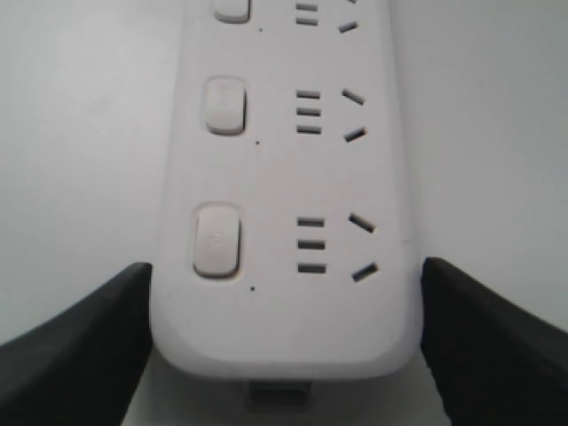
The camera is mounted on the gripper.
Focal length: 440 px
Question: Give the 3D distance separating the spot at pixel (198, 34) and the end switch at pixel (218, 239). In cm, please. Round it.
Answer: 7 centimeters

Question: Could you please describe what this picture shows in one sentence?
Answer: A white power strip with rows of sockets and switches lies on a plain pale surface, with dark gripper fingers on either side of its near end.

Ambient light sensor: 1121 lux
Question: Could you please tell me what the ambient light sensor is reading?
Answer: The ambient light sensor reads 1121 lux.

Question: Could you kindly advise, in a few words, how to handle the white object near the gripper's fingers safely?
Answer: Keep it dry; hold its sides.

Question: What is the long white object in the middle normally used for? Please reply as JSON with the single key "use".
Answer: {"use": "supplying electricity to several plugged-in devices"}

Question: From this vantage point, how far off is the power strip at pixel (284, 177)? In cm, please. Round it.
Answer: 12 centimeters

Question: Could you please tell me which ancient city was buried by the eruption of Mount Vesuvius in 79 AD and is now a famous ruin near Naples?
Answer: Pompeii

